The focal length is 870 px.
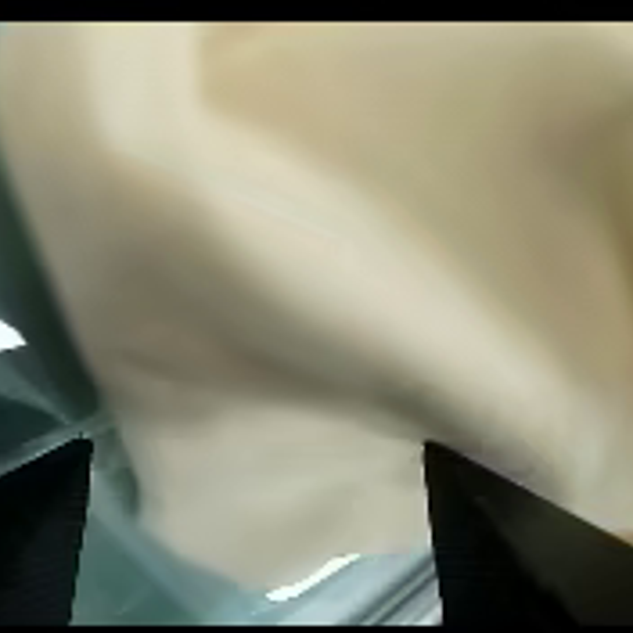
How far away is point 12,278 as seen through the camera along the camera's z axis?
13.5 cm

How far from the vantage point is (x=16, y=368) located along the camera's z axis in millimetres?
144

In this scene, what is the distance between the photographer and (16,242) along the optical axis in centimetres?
13.2

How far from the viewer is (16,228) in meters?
0.13
